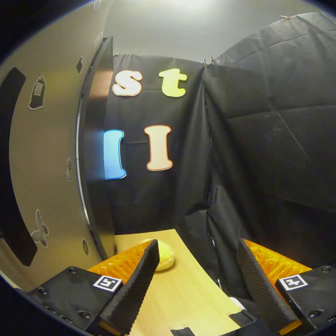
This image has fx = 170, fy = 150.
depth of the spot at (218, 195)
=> around 96.0 cm
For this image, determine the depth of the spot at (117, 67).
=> around 84.7 cm
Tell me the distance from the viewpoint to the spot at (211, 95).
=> around 91.0 cm
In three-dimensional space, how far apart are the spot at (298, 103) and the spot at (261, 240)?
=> around 72.0 cm
